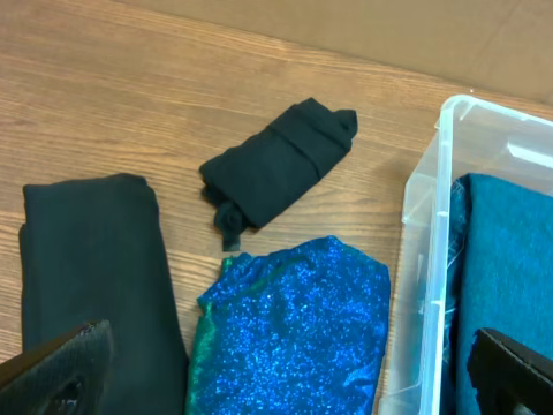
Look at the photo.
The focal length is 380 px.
The picture puts pixel (93, 248) at a depth of 34.7 cm.
Of pixel (139, 24) and pixel (506, 220), the one in front from the camera's view is pixel (506, 220).
The estimated depth of pixel (545, 283) from the camera is 36.3 cm.
